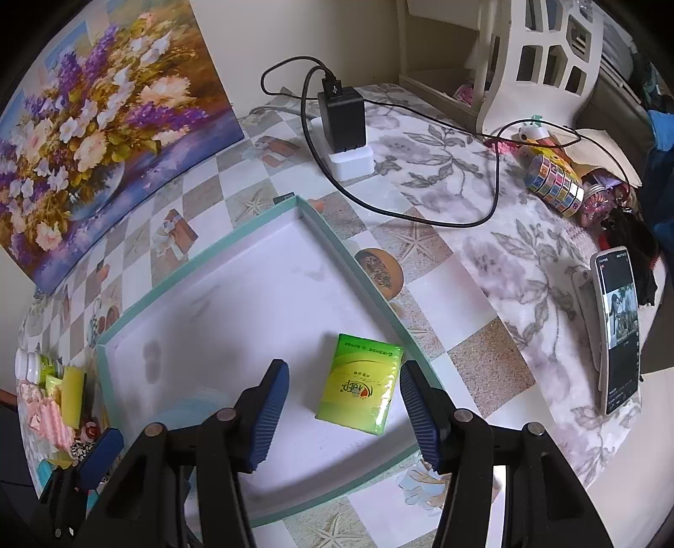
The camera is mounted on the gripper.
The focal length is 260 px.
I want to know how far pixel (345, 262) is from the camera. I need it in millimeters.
218 millimeters, roughly.
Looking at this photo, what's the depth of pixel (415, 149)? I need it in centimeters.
Approximately 28.8 centimeters.
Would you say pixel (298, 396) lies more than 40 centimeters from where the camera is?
No
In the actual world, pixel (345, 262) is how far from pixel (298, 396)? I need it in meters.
0.116 meters or so.
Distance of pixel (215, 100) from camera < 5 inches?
No
